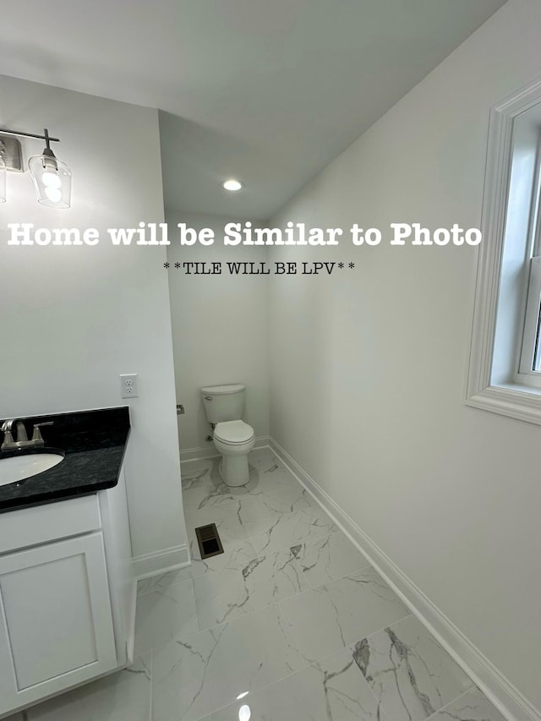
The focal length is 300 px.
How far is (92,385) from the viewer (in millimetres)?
1432

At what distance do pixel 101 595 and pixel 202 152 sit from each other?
216cm

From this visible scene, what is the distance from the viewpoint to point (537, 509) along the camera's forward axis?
3.11ft

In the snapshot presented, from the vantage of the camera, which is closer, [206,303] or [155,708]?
[155,708]

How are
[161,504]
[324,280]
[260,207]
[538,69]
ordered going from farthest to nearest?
[260,207], [324,280], [161,504], [538,69]

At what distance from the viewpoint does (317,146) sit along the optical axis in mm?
1696

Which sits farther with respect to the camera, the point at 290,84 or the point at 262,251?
the point at 262,251

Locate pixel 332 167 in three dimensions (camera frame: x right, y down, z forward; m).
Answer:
(0.39, -1.20, 1.85)

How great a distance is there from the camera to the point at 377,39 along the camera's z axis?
3.45 ft

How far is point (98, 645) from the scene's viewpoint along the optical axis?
1067 mm

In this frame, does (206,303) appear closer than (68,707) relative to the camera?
No

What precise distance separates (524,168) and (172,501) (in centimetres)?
211

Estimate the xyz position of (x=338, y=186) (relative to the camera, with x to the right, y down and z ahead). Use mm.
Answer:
(414, -1059, 1805)

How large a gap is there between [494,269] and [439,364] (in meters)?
0.41

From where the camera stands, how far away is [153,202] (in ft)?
4.67

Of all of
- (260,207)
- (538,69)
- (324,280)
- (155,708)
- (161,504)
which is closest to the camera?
(538,69)

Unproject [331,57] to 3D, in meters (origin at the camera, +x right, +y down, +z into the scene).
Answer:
(0.23, -1.15, 1.13)

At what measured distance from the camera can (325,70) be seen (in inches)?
46.6

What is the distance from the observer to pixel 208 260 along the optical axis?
2.76 m

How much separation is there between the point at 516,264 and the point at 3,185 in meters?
1.92

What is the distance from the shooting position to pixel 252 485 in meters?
2.49

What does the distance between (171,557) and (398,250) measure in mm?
2035

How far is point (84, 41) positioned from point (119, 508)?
1767 millimetres
